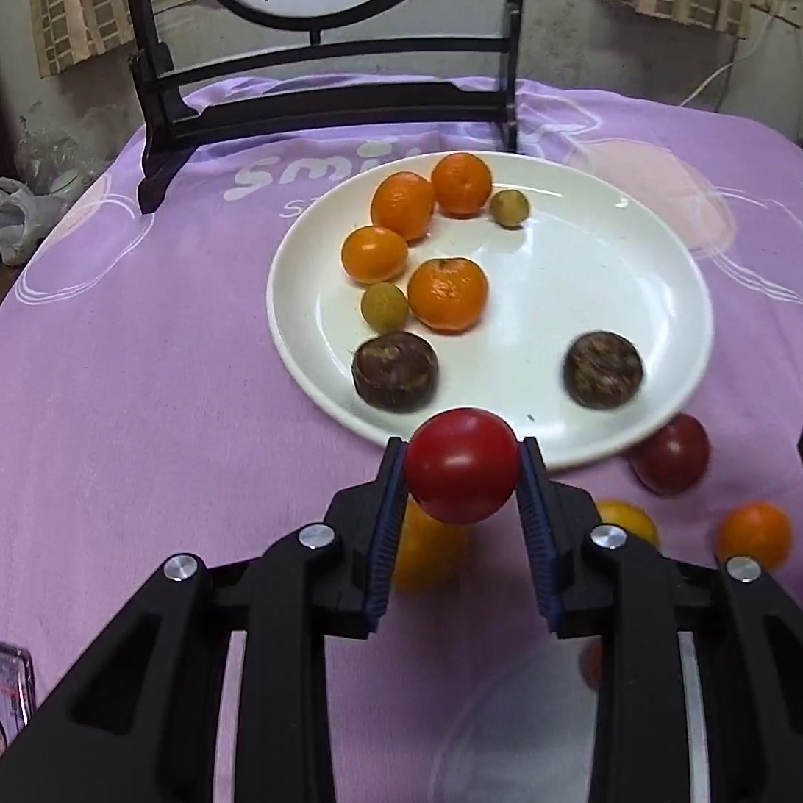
Input: Would the part of the big white plate seen at 595,259 be in the half of this photo touching the neighbouring image if the neighbour went on the left?
[1] no
[2] yes
Output: 1
Input: Suppose a fan blew on the big white plate seen at 595,259 from the side that faces the centre of the picture. Which way would it get pushed, right or left?
[1] left
[2] right
Output: 2
